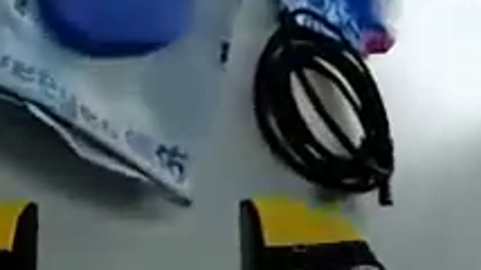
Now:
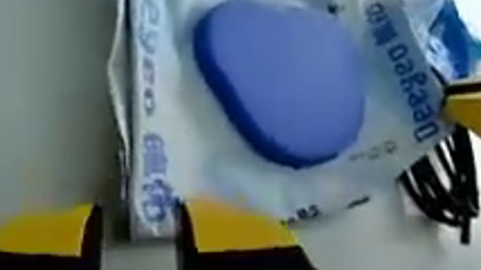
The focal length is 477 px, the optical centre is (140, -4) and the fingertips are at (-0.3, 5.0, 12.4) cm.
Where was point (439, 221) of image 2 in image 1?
[346, 191]
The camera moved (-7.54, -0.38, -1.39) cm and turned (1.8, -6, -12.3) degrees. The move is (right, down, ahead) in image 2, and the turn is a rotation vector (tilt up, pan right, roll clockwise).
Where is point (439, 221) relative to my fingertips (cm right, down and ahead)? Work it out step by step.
Match in image 1: (346, 191)
Lens distortion: too large to triangulate
Estimated depth: about 22.0 cm
Right of the camera: about 17.9 cm
Down from the camera: about 13.4 cm
From the fingertips = (right, down, depth) - fingertips = (17.9, 13.4, 22.0) - (-0.3, 5.0, 12.4) = (18.2, 8.4, 9.6) cm
Would closing now pinch that exact spot? no
